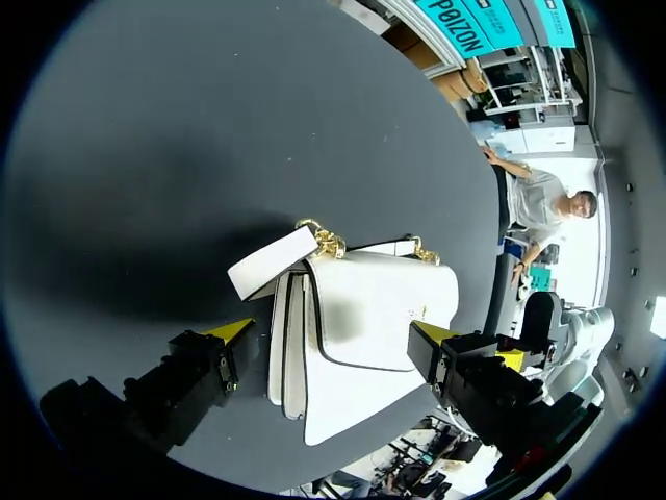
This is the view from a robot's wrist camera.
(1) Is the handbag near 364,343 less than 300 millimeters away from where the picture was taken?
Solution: Yes.
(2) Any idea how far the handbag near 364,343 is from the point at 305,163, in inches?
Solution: 5.4 inches.
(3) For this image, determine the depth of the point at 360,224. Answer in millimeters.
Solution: 200 millimeters.
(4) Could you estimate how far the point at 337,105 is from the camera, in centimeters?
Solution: 17.6 centimeters.
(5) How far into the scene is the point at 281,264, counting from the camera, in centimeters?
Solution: 11.1 centimeters.
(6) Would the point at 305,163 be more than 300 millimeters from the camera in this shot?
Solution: No.
